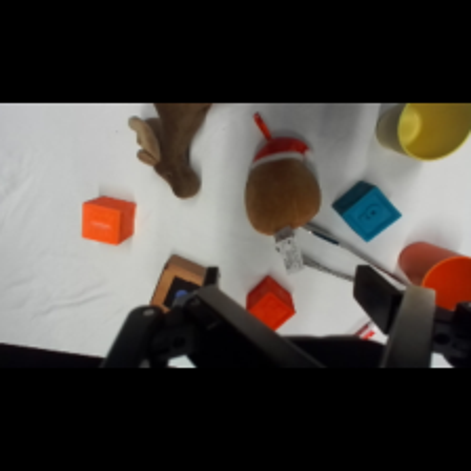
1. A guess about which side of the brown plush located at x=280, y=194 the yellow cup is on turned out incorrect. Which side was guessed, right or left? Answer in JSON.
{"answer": "left"}
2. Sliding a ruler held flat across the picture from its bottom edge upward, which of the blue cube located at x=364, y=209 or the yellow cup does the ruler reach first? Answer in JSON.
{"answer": "the blue cube"}
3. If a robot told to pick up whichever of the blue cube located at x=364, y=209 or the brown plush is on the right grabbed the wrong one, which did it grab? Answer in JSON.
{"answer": "the brown plush"}
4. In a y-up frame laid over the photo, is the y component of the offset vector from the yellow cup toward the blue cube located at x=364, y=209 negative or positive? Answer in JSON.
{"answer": "negative"}
